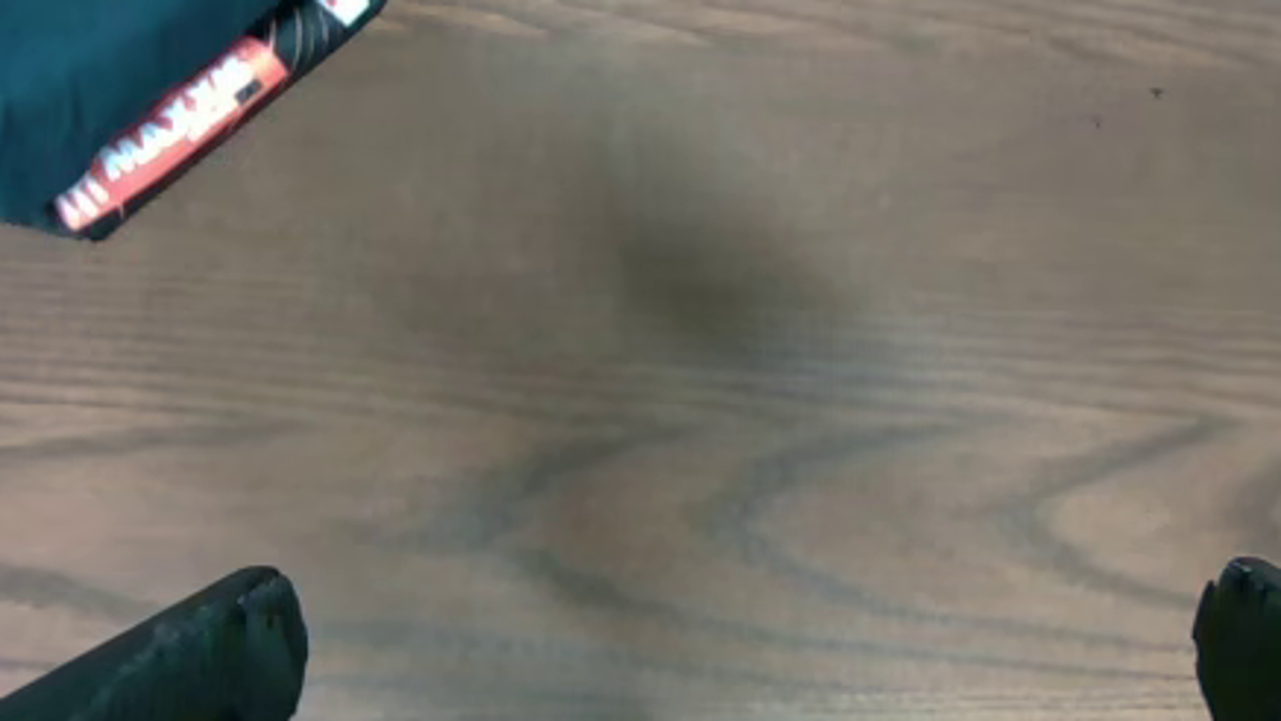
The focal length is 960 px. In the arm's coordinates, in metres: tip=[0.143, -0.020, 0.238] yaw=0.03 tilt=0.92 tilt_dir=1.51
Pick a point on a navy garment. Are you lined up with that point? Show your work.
Navy garment: pixel (16, 16)
Where the gripper would land if it went straight down: (659, 704)
Error right in the picture: about -0.217 m
Error up in the picture: about 0.192 m
Picture right, in the arm's axes = (cos(yaw), sin(yaw)) = (cos(0.03), sin(0.03)) = (1.000, 0.030)
Picture up, in the arm's axes = (-sin(yaw), cos(yaw)) = (-0.030, 1.000)
Move = error right * picture right + error up * picture up = -0.217 * (1.000, 0.030) + 0.192 * (-0.030, 1.000) = (-0.223, 0.185) m
Goal = tip + move = (0.143, -0.020) + (-0.223, 0.185) = (-0.080, 0.165) m
Distance to move = sqrt((-0.223)^2 + 0.185^2) = 0.290 m
Lined up (within 0.02 m)? 0.290 >= 0.02, so no
